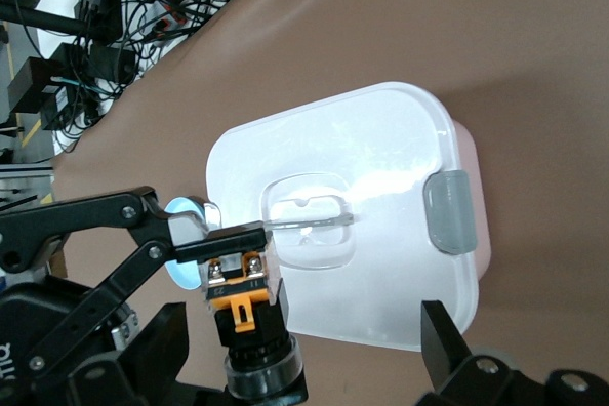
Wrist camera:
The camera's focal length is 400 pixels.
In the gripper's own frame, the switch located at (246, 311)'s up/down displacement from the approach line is 0.5 cm down.
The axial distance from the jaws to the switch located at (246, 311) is 0.8 cm.
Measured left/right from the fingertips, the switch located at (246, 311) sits 2.6 cm to the left.
